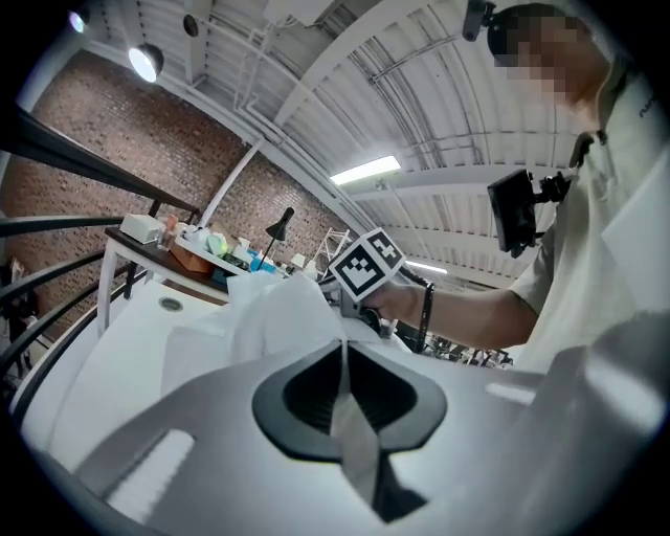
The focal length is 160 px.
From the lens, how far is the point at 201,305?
14.61 inches

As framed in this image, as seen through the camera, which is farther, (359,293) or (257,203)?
(257,203)

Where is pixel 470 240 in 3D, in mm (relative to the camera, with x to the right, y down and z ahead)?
(2619, -487, 2629)

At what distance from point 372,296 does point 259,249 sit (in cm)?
288.8

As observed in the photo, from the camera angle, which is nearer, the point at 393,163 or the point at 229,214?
the point at 393,163

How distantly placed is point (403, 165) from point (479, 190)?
3.791ft

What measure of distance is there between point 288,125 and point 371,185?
1845mm

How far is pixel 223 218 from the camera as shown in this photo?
2203 mm

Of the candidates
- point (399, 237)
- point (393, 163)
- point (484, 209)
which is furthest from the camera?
point (399, 237)

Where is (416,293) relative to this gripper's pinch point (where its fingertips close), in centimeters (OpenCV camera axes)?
(9.9, -1.3, 9.8)

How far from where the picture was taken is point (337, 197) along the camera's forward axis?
3.201 metres

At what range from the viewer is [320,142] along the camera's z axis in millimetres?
2357

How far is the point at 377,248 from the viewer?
198mm

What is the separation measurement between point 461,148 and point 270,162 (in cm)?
294.6

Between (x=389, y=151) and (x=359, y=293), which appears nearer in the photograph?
(x=359, y=293)

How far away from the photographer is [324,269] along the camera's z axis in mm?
3599

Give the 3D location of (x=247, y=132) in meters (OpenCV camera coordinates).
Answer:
(-1.577, -2.273, 2.023)

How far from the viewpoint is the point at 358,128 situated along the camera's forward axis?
179.5 centimetres

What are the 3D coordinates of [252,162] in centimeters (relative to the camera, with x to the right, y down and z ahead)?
(-150.2, -176.8, 227.3)

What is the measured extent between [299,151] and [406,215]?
2.148m

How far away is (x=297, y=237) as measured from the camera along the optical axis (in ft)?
10.189

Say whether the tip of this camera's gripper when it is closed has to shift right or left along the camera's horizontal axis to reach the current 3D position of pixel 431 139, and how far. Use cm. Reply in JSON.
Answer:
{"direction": "right", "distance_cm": 111.1}

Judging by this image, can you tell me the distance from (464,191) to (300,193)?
108.01 inches

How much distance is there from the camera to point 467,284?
438.5 cm

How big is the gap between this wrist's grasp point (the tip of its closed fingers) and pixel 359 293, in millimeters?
100

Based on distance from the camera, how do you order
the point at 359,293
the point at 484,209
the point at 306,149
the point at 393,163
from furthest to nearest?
the point at 306,149
the point at 484,209
the point at 393,163
the point at 359,293

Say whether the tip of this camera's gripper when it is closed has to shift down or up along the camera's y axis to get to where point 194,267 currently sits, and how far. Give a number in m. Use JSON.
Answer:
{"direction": "up", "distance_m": 0.041}
